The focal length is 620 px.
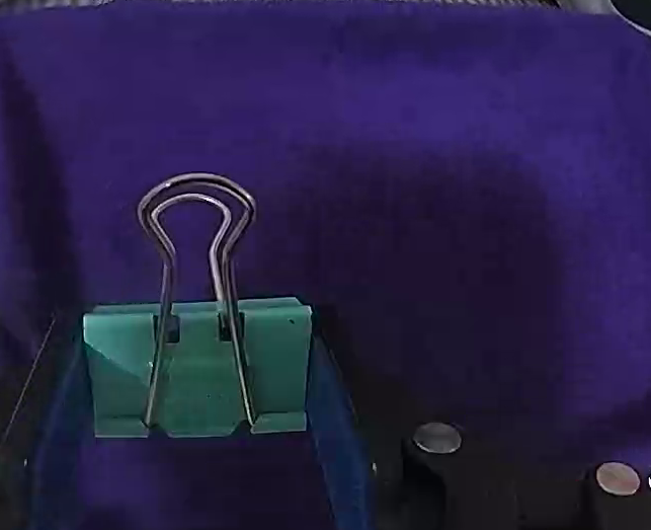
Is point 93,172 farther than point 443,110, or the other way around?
point 443,110

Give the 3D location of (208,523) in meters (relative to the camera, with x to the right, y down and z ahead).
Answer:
(-0.031, 0.076, 0.168)

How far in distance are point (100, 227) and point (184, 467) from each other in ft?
0.280

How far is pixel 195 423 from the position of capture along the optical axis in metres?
0.115

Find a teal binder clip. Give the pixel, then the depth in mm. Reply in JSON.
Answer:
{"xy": [200, 375], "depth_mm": 113}

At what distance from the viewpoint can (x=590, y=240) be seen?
0.261 meters

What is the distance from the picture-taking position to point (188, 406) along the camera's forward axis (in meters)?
0.114

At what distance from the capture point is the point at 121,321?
0.108 meters

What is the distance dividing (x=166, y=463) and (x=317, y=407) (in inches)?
3.33

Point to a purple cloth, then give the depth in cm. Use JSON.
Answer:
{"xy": [409, 156], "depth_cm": 25.5}

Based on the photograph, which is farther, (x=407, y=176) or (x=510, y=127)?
(x=510, y=127)

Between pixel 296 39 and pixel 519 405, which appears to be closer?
pixel 519 405

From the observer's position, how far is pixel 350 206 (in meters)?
0.235

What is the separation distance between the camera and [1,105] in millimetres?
181

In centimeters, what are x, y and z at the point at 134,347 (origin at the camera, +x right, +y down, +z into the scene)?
(-3.4, 1.5, 10.8)

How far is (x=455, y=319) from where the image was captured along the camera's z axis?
0.736 feet

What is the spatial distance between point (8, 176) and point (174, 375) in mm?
104

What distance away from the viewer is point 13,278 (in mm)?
156
